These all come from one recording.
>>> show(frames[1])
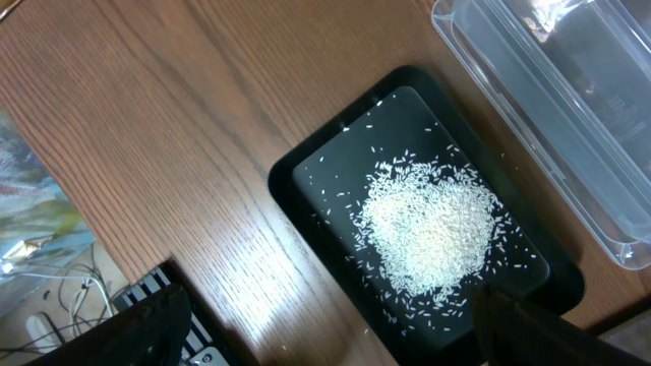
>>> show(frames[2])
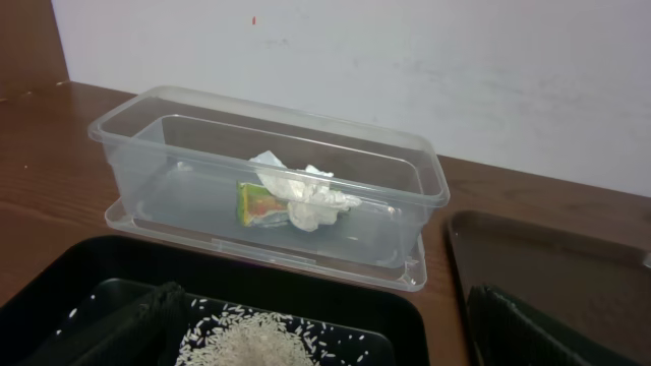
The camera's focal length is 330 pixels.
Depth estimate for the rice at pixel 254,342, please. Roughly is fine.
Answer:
Roughly 25 cm.
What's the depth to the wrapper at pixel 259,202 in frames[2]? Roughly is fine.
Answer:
Roughly 31 cm.
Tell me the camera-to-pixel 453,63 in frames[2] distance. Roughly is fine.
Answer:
Roughly 54 cm.
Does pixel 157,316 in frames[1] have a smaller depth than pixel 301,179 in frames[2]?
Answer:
Yes.
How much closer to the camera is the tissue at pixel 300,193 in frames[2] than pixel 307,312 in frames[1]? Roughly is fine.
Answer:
7 cm.
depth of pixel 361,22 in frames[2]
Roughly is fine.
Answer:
Roughly 53 cm.
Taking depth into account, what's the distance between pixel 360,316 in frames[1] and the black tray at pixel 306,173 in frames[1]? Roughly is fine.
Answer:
Roughly 17 cm.
